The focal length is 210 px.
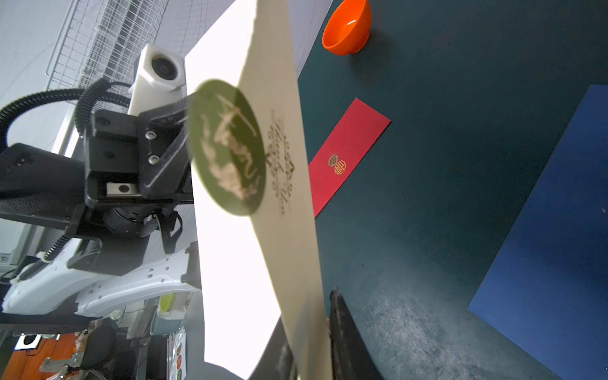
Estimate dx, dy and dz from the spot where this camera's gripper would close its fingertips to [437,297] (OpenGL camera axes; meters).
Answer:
(0.135, -0.059, -0.130)

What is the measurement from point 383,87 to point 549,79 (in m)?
0.203

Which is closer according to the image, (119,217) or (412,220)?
(119,217)

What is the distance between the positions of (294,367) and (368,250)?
25.2 cm

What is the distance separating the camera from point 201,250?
11.0cm

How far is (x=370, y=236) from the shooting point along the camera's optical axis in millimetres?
303

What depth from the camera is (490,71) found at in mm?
254

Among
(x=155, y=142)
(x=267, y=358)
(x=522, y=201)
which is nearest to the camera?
(x=267, y=358)

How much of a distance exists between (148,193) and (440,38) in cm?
40.9

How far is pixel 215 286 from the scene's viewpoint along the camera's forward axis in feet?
0.358

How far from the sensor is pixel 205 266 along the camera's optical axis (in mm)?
112

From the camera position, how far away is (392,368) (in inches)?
9.29

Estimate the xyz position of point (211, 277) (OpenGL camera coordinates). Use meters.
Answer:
(-0.051, -0.044, -0.111)

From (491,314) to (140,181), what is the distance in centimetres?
30.6

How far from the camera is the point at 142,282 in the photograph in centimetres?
35.5

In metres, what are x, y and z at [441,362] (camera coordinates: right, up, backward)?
(0.128, -0.160, -0.208)

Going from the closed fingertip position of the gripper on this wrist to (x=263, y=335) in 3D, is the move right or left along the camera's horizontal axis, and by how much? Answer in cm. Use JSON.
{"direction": "left", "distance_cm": 1.9}

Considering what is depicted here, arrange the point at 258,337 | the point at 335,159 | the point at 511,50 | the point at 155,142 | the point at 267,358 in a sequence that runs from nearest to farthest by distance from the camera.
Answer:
the point at 267,358 → the point at 258,337 → the point at 155,142 → the point at 511,50 → the point at 335,159

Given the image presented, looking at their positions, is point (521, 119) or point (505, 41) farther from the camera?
point (505, 41)

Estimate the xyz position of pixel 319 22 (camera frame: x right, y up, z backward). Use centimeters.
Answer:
(3.0, 44.5, -61.9)

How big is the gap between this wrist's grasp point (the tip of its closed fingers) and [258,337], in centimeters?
2.4

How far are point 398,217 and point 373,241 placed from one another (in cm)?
4.6

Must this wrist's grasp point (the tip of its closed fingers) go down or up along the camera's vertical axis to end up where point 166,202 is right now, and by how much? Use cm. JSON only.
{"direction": "up", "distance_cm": 3.9}

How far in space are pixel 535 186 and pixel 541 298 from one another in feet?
0.298

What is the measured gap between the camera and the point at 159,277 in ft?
1.162

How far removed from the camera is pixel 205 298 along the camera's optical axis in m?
0.113

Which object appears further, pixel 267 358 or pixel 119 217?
pixel 119 217
